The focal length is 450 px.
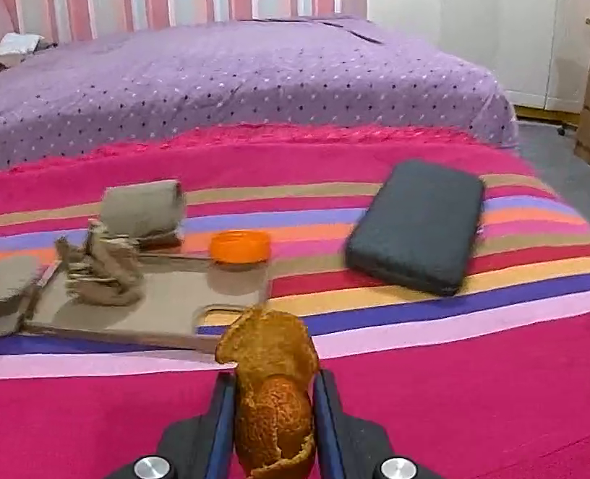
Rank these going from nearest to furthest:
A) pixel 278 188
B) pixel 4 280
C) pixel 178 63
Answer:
pixel 4 280 < pixel 278 188 < pixel 178 63

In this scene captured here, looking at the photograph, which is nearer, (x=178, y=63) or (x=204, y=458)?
(x=204, y=458)

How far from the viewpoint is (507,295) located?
257 millimetres

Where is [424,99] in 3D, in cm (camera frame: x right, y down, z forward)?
(29.7, -32.3, 96.0)

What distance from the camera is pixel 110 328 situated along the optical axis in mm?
236

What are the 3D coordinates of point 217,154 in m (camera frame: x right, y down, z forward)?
(-0.067, -0.075, 0.385)

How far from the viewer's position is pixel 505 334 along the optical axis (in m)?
0.229

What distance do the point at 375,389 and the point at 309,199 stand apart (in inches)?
7.05

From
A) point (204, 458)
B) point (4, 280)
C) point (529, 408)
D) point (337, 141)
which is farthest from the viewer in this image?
point (337, 141)

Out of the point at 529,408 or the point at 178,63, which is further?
the point at 178,63

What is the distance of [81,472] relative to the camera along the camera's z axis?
15.8 cm

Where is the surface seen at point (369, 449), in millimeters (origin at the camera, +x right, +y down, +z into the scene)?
(16, 42, 83)

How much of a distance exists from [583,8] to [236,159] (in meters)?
2.892

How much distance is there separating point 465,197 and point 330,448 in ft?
0.941

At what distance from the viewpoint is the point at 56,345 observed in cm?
22.3

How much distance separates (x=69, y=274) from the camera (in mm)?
242

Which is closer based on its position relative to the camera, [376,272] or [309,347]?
[309,347]

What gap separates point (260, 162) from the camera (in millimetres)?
381

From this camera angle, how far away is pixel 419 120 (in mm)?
981

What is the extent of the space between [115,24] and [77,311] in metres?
2.869

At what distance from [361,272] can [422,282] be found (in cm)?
3.9

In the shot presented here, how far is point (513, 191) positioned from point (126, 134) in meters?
0.819

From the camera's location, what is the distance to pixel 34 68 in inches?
57.36
